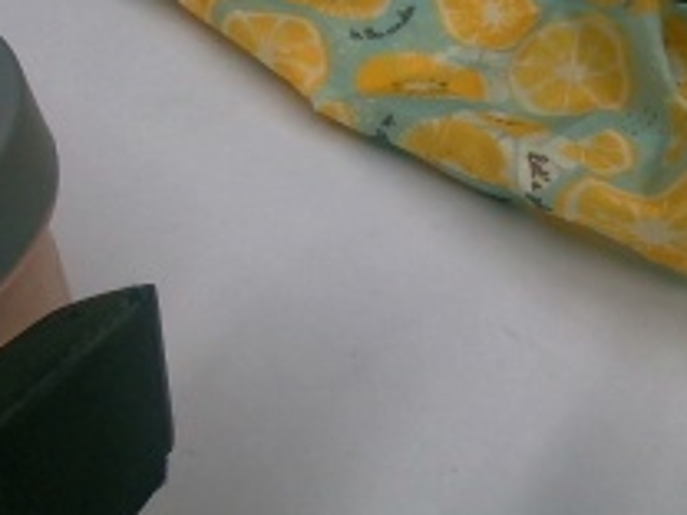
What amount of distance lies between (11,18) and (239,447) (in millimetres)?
202

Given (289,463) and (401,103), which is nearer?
(289,463)

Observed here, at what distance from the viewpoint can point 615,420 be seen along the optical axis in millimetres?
176

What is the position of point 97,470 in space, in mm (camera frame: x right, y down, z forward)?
(-23, 21, 73)

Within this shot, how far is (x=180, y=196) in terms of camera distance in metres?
0.228

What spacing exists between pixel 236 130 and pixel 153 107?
0.030 meters

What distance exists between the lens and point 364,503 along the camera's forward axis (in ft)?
0.539

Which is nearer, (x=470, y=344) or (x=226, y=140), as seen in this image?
(x=470, y=344)

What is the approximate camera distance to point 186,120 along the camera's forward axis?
0.827 ft

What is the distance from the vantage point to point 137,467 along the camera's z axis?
7.9 cm

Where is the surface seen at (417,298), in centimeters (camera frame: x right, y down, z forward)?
(2.2, 1.2, 20.2)

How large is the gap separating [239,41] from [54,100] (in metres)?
0.066

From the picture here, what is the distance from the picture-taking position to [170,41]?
0.923 feet

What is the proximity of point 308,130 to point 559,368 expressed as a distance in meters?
0.118

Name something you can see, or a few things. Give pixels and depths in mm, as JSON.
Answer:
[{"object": "bag", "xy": [543, 47], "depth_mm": 254}]

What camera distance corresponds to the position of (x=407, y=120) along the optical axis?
234mm

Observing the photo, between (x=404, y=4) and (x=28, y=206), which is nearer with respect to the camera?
(x=28, y=206)

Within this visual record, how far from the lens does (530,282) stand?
0.673 ft
